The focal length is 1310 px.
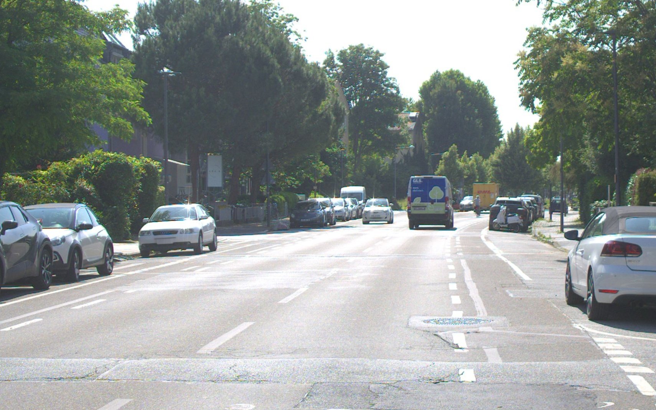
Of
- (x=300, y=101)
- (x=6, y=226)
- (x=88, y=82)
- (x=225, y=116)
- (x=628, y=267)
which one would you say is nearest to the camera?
(x=628, y=267)

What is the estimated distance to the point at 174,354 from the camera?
12.4 metres

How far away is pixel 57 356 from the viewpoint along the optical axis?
12250 millimetres

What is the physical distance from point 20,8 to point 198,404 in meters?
29.8

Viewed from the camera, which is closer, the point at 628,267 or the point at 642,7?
the point at 628,267

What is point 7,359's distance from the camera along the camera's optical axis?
12.1 metres

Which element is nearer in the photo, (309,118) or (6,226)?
(6,226)

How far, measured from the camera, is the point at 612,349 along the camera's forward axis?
42.1ft

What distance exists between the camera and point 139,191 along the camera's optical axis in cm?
4820

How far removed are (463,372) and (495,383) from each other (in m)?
0.49

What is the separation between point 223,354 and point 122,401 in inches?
116

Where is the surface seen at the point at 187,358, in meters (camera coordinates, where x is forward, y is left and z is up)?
(11.79, 1.26, -1.37)

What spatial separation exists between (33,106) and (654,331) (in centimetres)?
2343

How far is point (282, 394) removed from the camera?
9928 mm

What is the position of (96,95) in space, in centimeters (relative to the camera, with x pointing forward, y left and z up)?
(3642, 641, 301)

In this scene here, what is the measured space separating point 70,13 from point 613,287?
82.2 feet

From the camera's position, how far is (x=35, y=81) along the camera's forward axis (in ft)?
115

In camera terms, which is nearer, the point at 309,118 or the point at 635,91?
the point at 635,91

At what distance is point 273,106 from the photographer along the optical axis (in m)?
66.5

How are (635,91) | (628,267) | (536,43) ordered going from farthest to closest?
(536,43) → (635,91) → (628,267)

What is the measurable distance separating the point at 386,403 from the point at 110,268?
18.1 metres

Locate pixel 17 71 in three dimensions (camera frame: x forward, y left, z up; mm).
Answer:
(35106, 8302, 3540)

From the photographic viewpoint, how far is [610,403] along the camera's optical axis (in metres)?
9.55
